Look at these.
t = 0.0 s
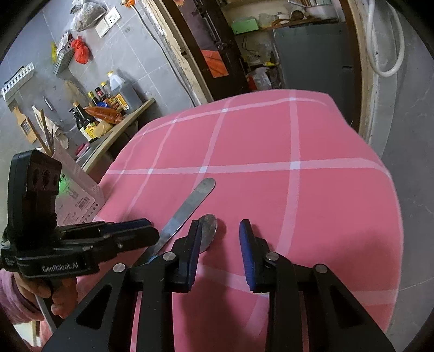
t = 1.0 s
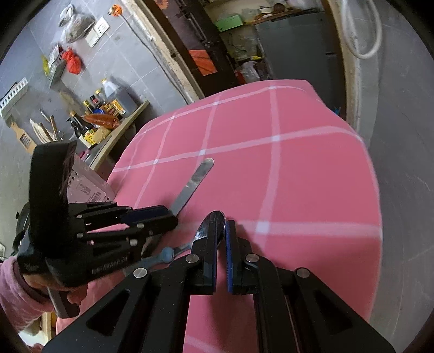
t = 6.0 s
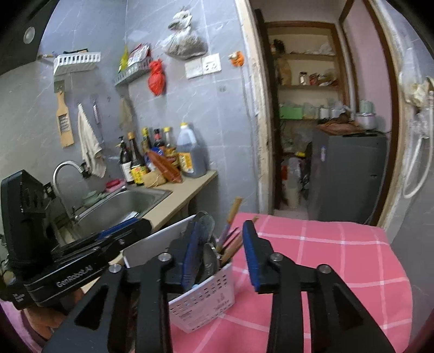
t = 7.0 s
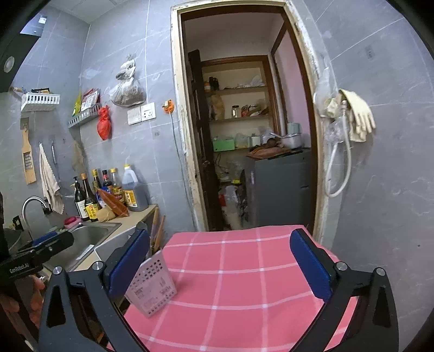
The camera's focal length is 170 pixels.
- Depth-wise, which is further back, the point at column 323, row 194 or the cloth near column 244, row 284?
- the point at column 323, row 194
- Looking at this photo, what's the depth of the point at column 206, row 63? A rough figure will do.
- 170 centimeters
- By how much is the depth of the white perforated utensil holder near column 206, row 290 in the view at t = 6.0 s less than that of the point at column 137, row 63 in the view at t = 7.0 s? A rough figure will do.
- 51 centimeters
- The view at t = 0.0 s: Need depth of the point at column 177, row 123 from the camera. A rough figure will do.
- 28 centimeters
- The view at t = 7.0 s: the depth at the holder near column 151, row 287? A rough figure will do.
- 26 centimeters
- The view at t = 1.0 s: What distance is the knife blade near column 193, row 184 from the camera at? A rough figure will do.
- 20 centimeters
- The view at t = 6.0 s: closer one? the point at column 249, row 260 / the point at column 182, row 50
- the point at column 249, row 260
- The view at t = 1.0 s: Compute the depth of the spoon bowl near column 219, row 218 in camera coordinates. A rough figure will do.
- 13 centimeters
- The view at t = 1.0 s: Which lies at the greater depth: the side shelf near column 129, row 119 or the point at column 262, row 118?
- the side shelf near column 129, row 119
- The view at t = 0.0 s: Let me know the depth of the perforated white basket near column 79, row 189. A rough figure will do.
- 21 centimeters
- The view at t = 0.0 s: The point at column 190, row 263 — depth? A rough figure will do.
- 8 centimeters
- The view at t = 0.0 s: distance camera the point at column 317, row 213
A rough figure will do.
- 10 centimeters
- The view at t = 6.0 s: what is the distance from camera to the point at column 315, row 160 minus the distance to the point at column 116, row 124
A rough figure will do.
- 41 centimeters
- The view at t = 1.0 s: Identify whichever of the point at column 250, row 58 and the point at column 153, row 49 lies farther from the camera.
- the point at column 250, row 58
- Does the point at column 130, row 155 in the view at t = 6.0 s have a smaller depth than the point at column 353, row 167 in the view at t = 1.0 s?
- no
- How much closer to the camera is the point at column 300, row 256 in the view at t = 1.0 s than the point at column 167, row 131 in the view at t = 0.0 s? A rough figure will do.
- 19 centimeters
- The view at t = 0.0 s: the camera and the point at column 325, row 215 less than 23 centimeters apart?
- yes
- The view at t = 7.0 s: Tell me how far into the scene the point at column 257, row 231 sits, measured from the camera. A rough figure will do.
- 50 centimeters
